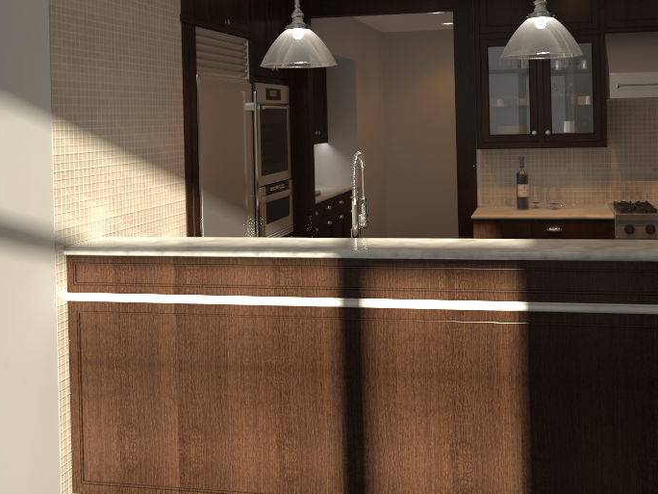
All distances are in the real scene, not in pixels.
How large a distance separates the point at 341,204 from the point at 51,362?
187 inches

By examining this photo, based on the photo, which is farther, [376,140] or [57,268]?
[376,140]

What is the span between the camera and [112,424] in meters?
3.59

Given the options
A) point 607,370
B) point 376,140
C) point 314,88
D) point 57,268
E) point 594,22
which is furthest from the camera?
point 376,140

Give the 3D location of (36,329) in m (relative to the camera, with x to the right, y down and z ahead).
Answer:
(-1.11, 0.30, 3.36)

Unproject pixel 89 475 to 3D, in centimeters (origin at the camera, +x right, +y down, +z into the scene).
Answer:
(-96, 91, 365)

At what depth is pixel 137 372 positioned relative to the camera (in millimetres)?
3532

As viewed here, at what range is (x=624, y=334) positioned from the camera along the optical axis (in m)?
3.04

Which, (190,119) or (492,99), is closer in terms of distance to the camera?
(190,119)

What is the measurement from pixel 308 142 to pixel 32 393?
3.66 metres

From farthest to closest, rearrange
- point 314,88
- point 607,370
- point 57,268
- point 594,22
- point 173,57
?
point 314,88
point 594,22
point 173,57
point 57,268
point 607,370

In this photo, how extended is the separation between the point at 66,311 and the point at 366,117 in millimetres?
5810

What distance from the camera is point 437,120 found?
984cm

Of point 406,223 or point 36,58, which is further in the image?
point 406,223

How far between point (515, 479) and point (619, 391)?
0.50m

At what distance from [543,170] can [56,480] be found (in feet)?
13.2

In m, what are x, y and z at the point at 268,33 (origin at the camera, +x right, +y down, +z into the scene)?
(-0.43, -1.51, 5.90)

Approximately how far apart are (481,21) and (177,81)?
8.04 ft

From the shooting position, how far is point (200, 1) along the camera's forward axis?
15.6 ft

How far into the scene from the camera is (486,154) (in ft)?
20.7

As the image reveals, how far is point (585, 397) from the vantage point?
3108mm

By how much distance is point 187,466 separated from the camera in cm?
354

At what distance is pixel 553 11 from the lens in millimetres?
5738
